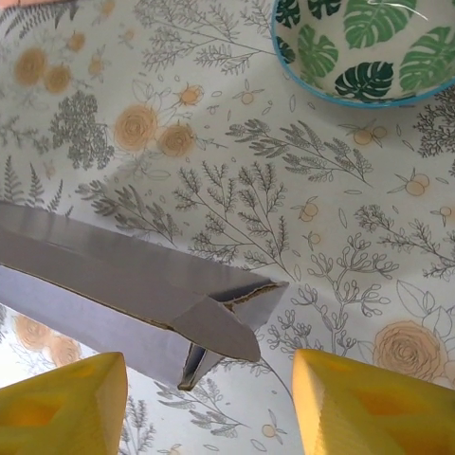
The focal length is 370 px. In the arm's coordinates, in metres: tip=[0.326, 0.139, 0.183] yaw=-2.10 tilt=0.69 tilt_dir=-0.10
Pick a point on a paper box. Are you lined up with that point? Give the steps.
Paper box: pixel (177, 310)
Going straight down, the gripper lands at: (235, 352)
Offset right in the picture ≈ -0.015 m
Offset up in the picture ≈ 0.013 m
Picture right, in the arm's axes = (cos(yaw), sin(yaw)) = (cos(-2.10), sin(-2.10)) = (-0.505, -0.863)
Picture up, in the arm's axes = (-sin(yaw), cos(yaw)) = (0.863, -0.505)
Move = offset right × picture right + offset up × picture up = -0.015 × (-0.505, -0.863) + 0.013 × (0.863, -0.505) = (0.019, 0.006) m
New position = tip + move = (0.326, 0.139) + (0.019, 0.006) = (0.345, 0.145) m
Length of the move = √(0.019² + 0.006²) = 0.01992 m
Lined up (within 0.02 m)? 0.01992 < 0.02, so yes
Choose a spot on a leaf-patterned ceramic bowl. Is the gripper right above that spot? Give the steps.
Leaf-patterned ceramic bowl: pixel (360, 52)
Going straight down, the gripper lands at: (235, 352)
Offset right in the picture ≈ 0.060 m
Offset up in the picture ≈ 0.176 m
Picture right, in the arm's axes = (cos(yaw), sin(yaw)) = (cos(-2.10), sin(-2.10)) = (-0.505, -0.863)
Picture up, in the arm's axes = (-sin(yaw), cos(yaw)) = (0.863, -0.505)
Move = offset right × picture right + offset up × picture up = 0.060 × (-0.505, -0.863) + 0.176 × (0.863, -0.505) = (0.122, -0.141) m
New position = tip + move = (0.326, 0.139) + (0.122, -0.141) = (0.448, -0.002) m
Length of the move = √(0.122² + (-0.141)²) = 0.186 m
Lined up (within 0.02 m)? 0.186 ≥ 0.02, so no
